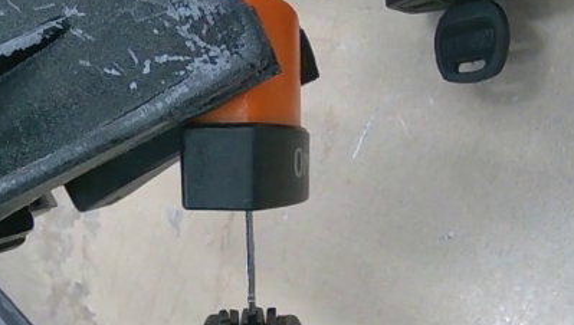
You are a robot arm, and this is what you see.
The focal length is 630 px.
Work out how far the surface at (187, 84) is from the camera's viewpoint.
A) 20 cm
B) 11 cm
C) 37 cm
B
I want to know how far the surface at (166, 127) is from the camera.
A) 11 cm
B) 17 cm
A
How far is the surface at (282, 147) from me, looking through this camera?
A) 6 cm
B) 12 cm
B
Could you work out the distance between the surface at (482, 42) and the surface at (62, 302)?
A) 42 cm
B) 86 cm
A
